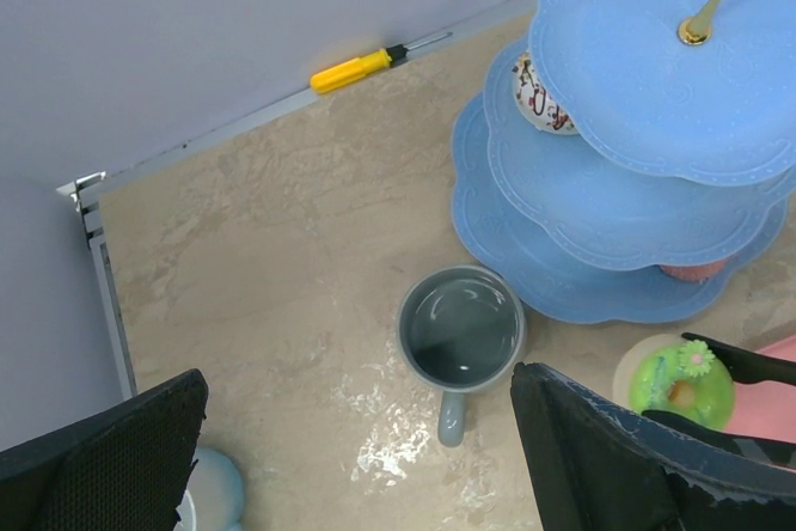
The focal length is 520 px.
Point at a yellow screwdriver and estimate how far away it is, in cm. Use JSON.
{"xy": [384, 59], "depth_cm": 50.0}
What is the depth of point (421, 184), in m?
0.471
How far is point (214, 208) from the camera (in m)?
0.511
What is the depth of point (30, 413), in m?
0.435
